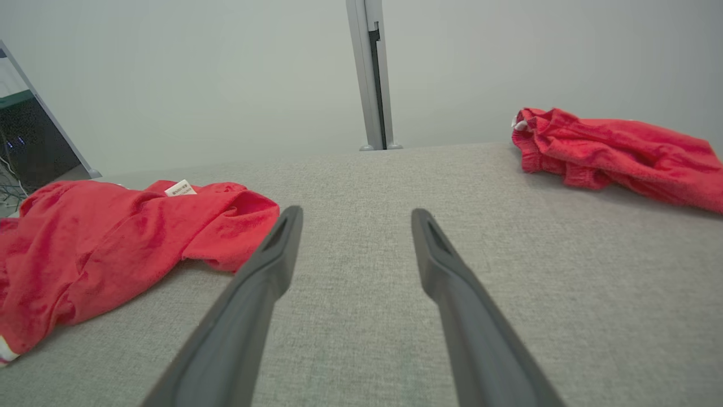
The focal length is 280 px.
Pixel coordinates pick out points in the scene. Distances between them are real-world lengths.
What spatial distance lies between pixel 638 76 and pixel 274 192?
0.70m

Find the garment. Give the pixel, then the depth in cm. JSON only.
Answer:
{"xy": [112, 242], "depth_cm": 20.0}

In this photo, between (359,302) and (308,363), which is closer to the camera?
(308,363)

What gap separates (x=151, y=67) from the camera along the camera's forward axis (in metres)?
0.68

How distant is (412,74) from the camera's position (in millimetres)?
585

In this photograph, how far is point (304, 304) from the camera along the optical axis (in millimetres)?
186

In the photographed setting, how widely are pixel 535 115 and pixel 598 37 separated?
1.286ft

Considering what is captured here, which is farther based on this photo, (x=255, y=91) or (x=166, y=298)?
(x=255, y=91)

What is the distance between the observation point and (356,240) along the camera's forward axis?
0.23 metres

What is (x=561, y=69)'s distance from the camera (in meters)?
0.53

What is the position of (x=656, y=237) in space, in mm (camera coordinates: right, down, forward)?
(214, 27, 190)

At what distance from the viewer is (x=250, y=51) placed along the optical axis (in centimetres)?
61.4

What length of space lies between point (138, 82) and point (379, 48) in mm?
641

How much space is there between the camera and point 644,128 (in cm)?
23.2

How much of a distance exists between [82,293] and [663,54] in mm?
890

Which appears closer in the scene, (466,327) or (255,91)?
(466,327)

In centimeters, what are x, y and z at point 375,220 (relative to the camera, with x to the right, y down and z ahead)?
(1.4, 1.8, 25.0)

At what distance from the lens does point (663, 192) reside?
210 millimetres
